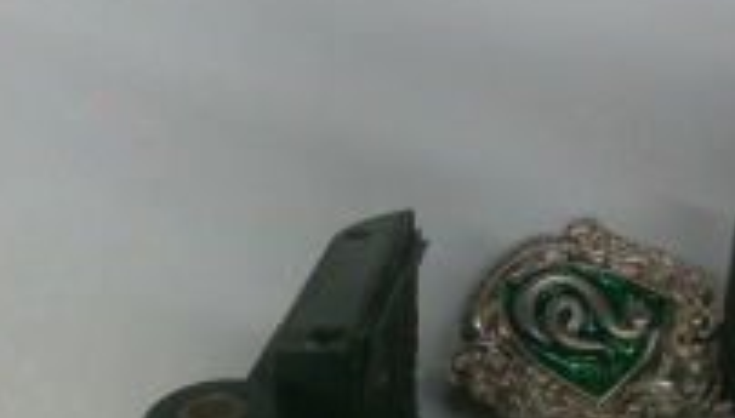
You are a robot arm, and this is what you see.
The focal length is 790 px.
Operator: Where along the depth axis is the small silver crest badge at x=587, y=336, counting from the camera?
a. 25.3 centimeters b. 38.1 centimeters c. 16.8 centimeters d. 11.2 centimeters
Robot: d
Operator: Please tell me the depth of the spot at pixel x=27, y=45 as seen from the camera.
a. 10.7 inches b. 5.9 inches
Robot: b
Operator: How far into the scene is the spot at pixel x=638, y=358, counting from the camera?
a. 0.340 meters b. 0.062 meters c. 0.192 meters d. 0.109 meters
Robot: d
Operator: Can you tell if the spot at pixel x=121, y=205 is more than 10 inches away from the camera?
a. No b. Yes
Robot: a
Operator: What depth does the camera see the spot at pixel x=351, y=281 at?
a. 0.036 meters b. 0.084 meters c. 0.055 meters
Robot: b
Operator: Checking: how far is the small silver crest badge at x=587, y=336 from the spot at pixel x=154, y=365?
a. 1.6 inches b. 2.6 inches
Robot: b
